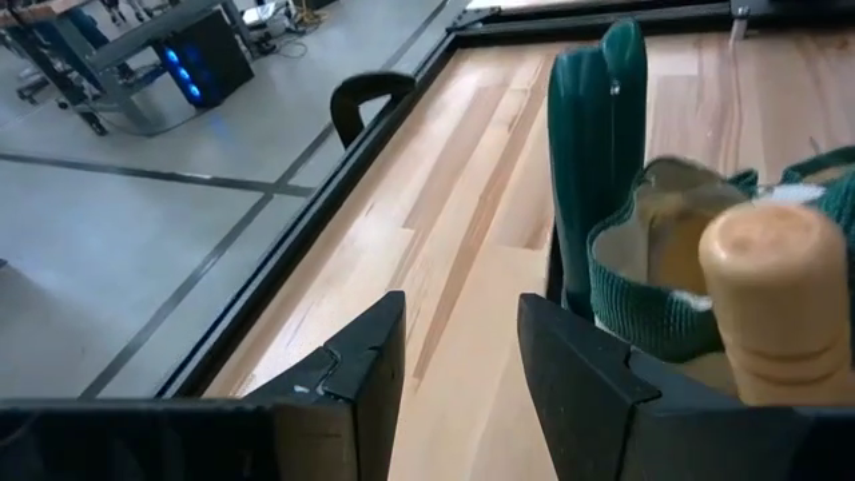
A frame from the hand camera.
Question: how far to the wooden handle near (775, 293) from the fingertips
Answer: 6.4 cm

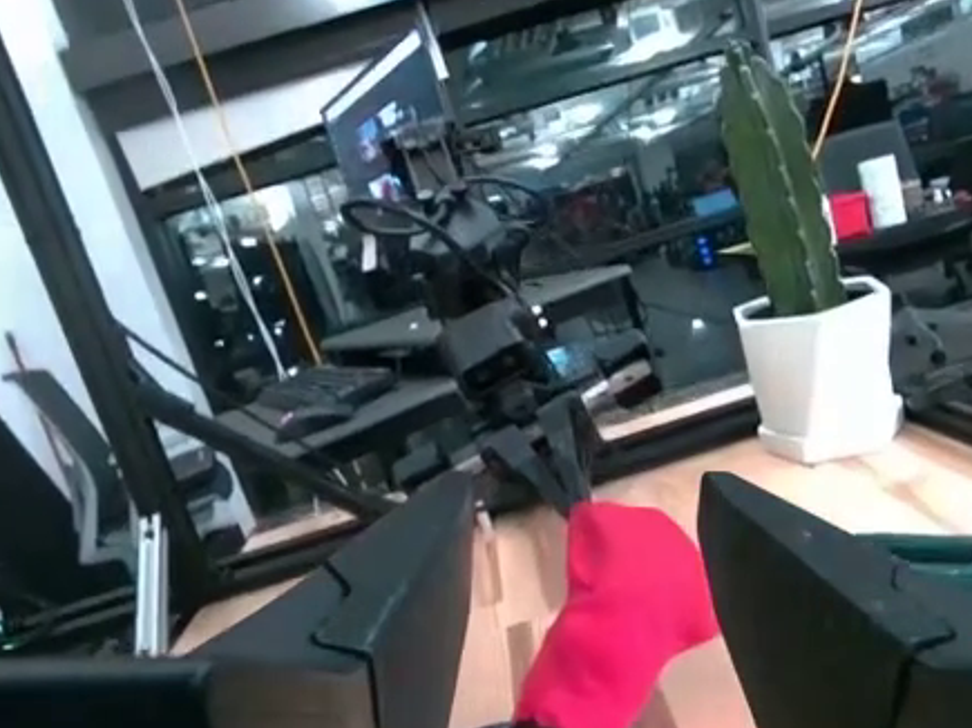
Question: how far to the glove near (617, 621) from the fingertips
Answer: 27.3 cm

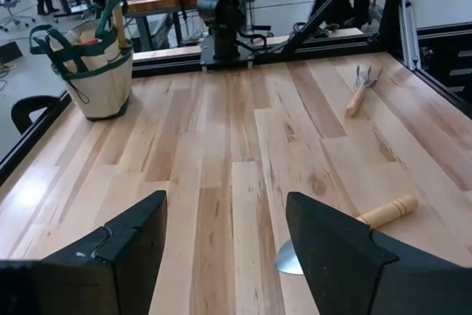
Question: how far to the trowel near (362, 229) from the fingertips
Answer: 4.8 cm

